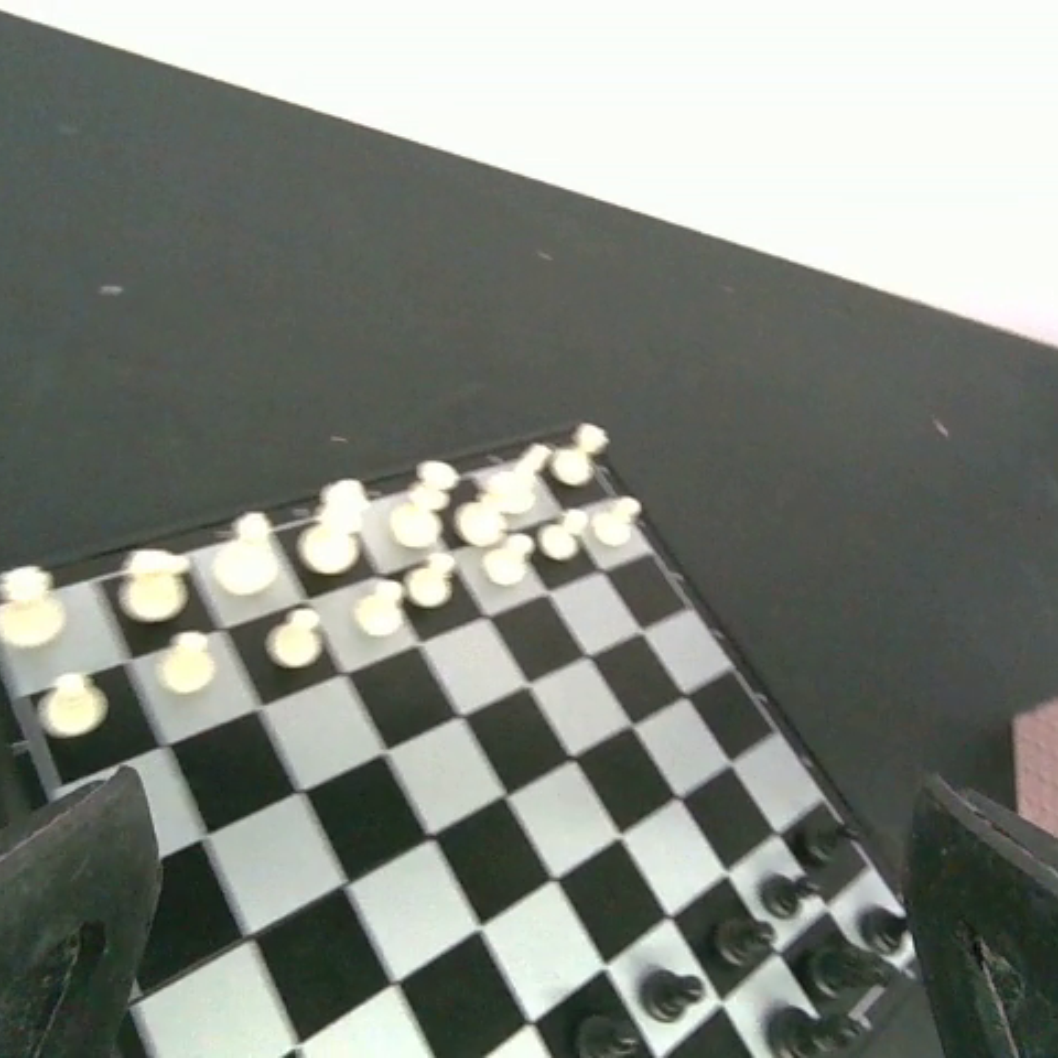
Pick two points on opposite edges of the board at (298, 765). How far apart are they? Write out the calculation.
Real size ≈ 29.3 cm
Edges: (14, 765), (814, 765)
Size in pixels = 814 − 14 = 800 px
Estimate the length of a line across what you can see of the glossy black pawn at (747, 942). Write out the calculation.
Real size ≈ 1.9 cm
Edges: (715, 942), (772, 942)
Size in pixels = 772 − 715 = 57 px
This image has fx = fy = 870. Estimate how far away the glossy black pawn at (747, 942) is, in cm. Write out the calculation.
Depth = focal length × real size / size in pixels = 870 × 1.9 / 57 = 29.0 cm
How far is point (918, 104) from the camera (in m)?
0.579
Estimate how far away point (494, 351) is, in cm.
45.4
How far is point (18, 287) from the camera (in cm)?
36.2
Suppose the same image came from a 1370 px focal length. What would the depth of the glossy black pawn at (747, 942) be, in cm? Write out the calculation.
Depth = focal length × real size / size in pixels = 1370 × 1.9 / 57 = 45.7 cm
